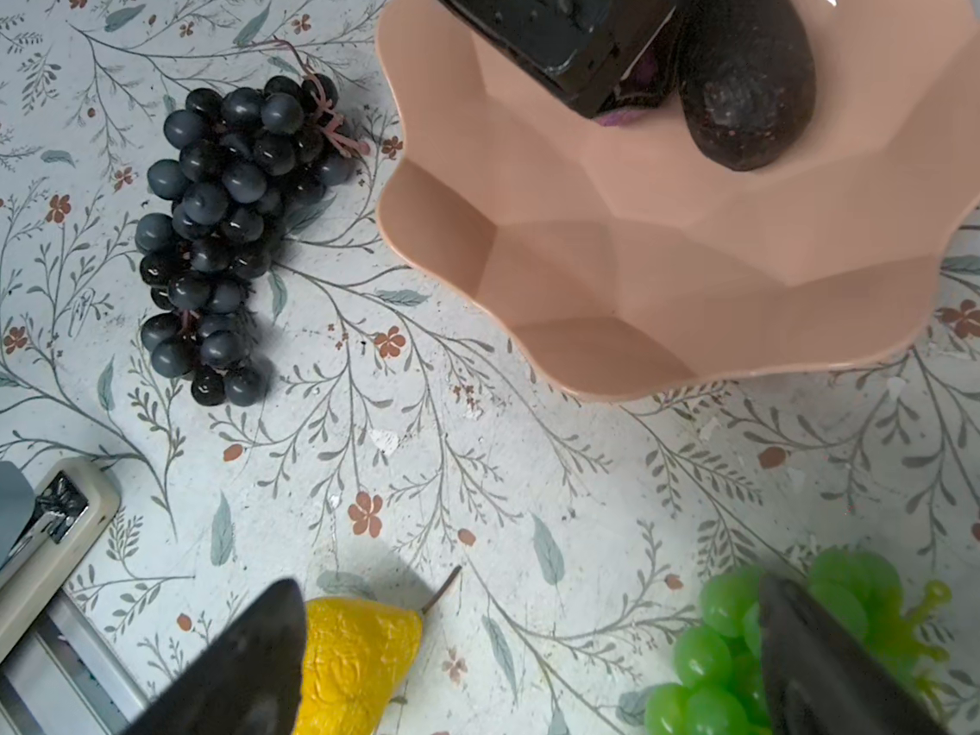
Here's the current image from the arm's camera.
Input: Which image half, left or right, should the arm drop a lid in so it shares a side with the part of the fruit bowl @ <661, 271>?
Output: right
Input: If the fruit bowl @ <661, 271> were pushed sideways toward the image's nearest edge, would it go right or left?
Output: right
